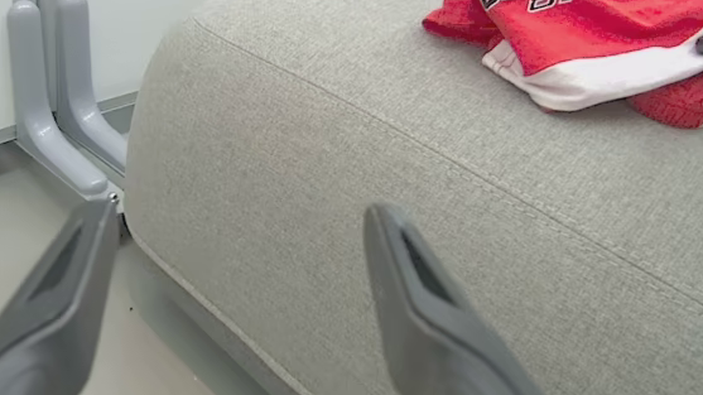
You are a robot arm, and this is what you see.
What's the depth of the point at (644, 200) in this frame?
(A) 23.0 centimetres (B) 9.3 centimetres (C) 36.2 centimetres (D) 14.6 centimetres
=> C
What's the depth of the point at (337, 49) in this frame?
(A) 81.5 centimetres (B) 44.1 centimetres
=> B
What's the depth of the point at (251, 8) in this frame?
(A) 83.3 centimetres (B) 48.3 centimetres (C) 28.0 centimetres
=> B
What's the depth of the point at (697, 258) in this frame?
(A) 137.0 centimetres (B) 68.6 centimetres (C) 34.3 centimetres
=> C
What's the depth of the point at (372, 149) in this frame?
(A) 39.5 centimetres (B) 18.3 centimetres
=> A
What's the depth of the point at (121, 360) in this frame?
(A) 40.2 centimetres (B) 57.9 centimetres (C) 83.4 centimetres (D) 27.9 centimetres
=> B
